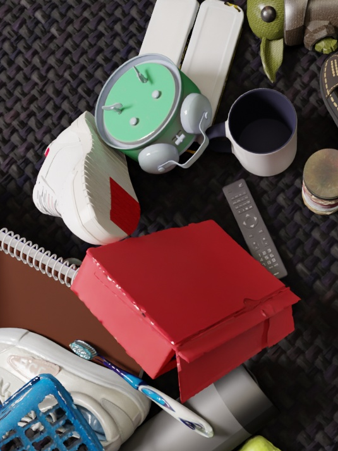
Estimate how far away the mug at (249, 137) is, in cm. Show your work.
Edges: (207, 132), (297, 132)
Physical span ≈ 10.9 cm
Span in pixels = 297 - 207 = 90 px
Focal length ≈ 580 px
Depth = focal length * physical span / span in pixels = 580 * 10.9 / 90 = 70.2 cm
